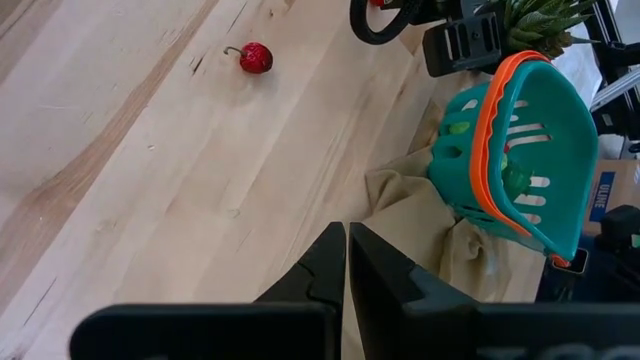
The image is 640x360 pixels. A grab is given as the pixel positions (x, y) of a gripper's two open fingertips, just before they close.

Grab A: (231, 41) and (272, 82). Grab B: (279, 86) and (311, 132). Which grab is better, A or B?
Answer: A

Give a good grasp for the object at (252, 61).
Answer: [[234, 33], [270, 87]]

